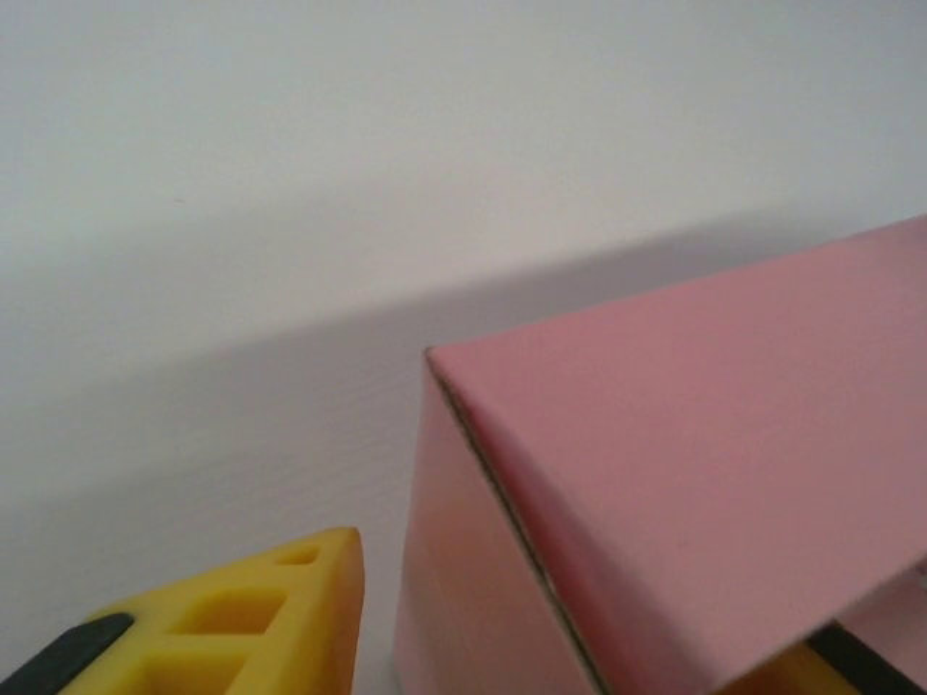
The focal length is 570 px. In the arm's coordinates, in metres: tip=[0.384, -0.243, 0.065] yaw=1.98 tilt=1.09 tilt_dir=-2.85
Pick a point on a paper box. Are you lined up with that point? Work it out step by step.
Paper box: pixel (681, 451)
Where the gripper would land if lowered straight down: (470, 558)
Gap right in the picture ≈ 0.014 m
Gap up in the picture ≈ 0.002 m
Picture right, in the arm's axes = (cos(yaw), sin(yaw)) = (cos(1.98), sin(1.98)) = (-0.398, 0.917)
Picture up, in the arm's axes = (-sin(yaw), cos(yaw)) = (-0.917, -0.398)
Move = gap right · picture right + gap up · picture up = 0.014 · (-0.398, 0.917) + 0.002 · (-0.917, -0.398) = (-0.007, 0.012) m
Goal = tip + move = (0.384, -0.243) + (-0.007, 0.012) = (0.377, -0.231) m
Length of the move = √((-0.007)² + 0.012²) = 0.014 m
Lined up (within 0.02 m)? 0.014 < 0.02, so yes
